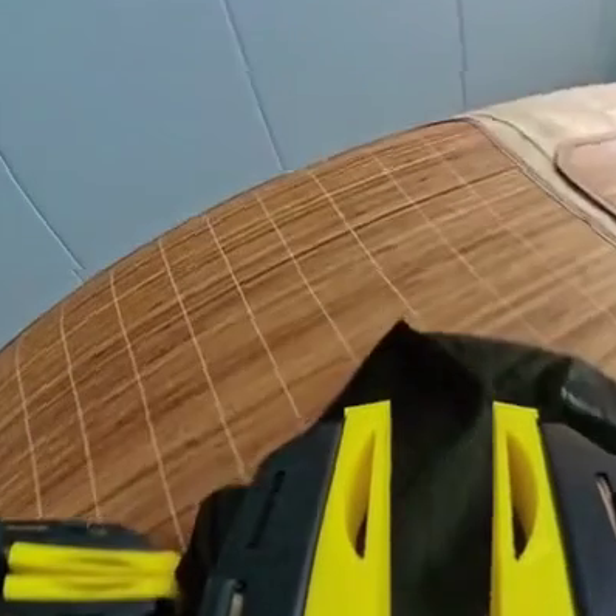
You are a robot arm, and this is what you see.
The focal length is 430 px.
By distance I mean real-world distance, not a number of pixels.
Point <220, 358> from point <517, 113>, distance? No need to be exact.
About 42cm
Would you say point <604, 539> sits under 4cm away from the camera? (yes/no)
No
camera to point <488, 136> distance pls
No need to be exact.
About 43cm
What's the depth to point <220, 358>? No need to be exact.
About 32cm
How far off is point <200, 477> from whoever took this picture? No need to be exact.
About 27cm
Which is farther from the spot the photo was taken from, point <318, 225> or point <517, 113>?
Point <517, 113>
Estimate depth: point <192, 181>. No need to be exact.
About 90cm
In three-dimensional space, how far apart are point <200, 477> and point <192, 181>? No need to be exact.
About 75cm
